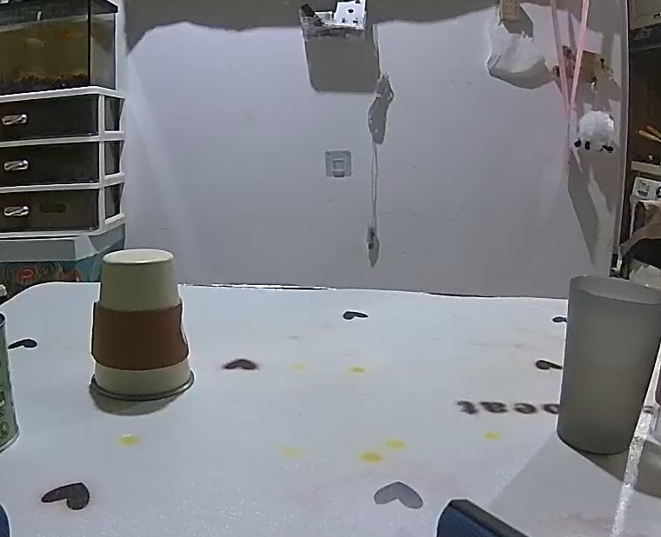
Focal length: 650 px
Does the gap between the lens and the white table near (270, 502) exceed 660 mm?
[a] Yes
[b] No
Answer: [b] No
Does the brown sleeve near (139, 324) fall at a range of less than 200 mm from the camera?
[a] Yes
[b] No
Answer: [b] No
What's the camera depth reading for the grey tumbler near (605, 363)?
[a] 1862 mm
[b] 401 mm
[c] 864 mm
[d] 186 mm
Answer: [b] 401 mm
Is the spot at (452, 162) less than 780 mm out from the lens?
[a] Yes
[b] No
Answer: [b] No
